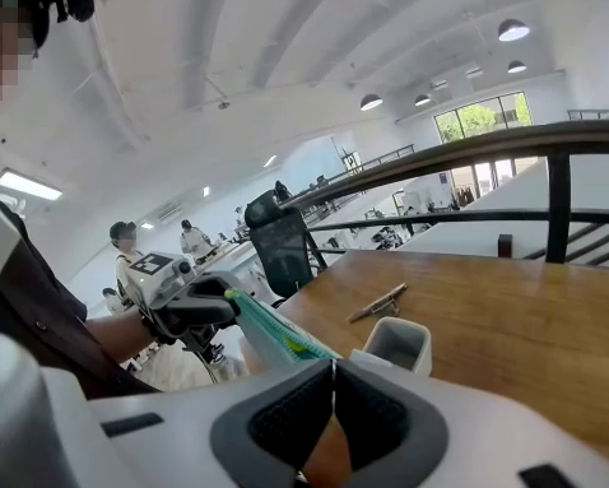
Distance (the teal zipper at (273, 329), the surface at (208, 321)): 9.2 centimeters
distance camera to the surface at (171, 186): 404.2 centimeters
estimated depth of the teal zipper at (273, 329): 17.7 centimeters
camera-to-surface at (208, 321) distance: 21.1 centimeters
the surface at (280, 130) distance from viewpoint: 469.3 centimeters
